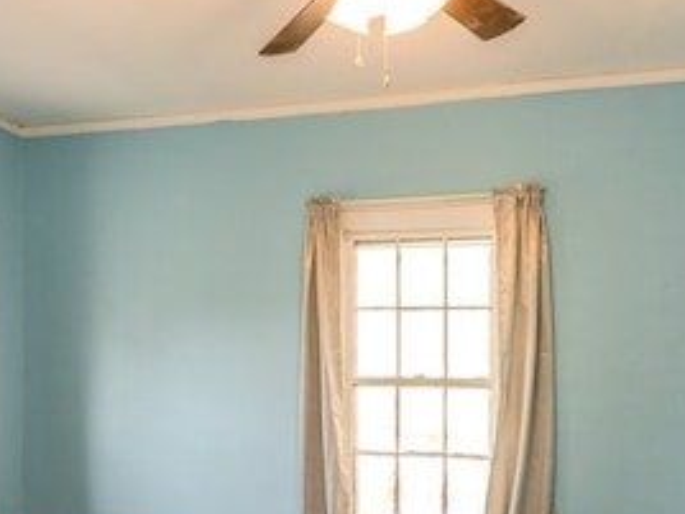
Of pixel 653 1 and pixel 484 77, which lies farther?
pixel 484 77

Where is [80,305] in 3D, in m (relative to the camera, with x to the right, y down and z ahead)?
(-1.61, 0.30, 4.45)

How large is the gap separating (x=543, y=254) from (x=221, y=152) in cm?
185

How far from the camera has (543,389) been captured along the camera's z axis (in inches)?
155

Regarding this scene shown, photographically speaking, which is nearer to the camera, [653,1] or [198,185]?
[653,1]

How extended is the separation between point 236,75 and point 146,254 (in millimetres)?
1226

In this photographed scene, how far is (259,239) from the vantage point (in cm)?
432

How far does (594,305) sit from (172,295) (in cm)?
228

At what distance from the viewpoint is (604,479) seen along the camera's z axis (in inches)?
155

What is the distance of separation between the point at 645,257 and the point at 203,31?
2412 mm

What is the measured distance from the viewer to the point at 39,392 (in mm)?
4439

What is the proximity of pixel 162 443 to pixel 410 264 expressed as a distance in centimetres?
177

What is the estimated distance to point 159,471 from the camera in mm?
4280

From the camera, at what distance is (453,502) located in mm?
4113

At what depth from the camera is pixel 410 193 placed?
423 centimetres

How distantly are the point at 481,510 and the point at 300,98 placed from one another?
2.43 metres

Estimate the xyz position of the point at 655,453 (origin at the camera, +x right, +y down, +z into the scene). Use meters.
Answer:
(1.53, 1.00, 3.93)

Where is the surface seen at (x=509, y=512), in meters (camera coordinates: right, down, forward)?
(0.82, 1.29, 3.82)

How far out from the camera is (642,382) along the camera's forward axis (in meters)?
3.98

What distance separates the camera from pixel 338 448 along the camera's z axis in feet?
13.2

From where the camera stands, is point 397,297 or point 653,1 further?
point 397,297
